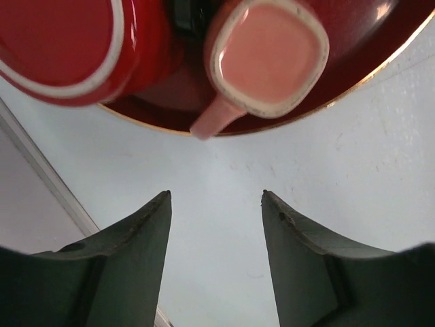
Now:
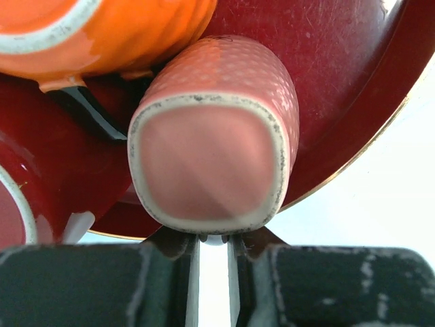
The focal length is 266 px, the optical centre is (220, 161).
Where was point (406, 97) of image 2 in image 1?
[405, 40]
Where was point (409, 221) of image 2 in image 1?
[376, 163]
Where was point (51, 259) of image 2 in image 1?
on the gripper
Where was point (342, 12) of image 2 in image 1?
out of view
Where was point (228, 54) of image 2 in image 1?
out of view
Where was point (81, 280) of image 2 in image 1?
on the gripper
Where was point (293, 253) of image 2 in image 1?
on the gripper
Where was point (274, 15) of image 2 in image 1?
out of view
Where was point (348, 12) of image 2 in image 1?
out of view
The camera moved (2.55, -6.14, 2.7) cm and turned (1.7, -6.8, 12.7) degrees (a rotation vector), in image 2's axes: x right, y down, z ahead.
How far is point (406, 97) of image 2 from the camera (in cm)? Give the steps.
In image 1: (405, 40)
Lens distortion: small
Corrected for the turn = (405, 40) rotated by (-1.7, 6.8, -12.7) degrees = (418, -5)
Shift in y = -5 − 97 = -102 px
Pixels from centre = -5 − 161 = -166 px
Depth = (focal length × move down − pixels from centre × move ahead) / shift = (266 × (-6.14) − (-166) × 2.7) / (-102) = (-1633.24 − (-448.2)) / (-102) = -1185.04 / (-102) = 11.6 cm
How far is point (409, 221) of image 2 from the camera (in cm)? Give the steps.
In image 1: (376, 163)
Lens distortion: small
Corrected for the turn = (376, 163) rotated by (-1.7, 6.8, -12.7) degrees = (418, 131)
Shift in y = 131 − 221 = -90 px
Pixels from centre = 131 − 161 = -30 px
Depth = (focal length × move down − pixels from centre × move ahead) / shift = (266 × (-6.14) − (-30) × 2.7) / (-90) = (-1633.24 − (-81)) / (-90) = -1552.24 / (-90) = 17.2 cm
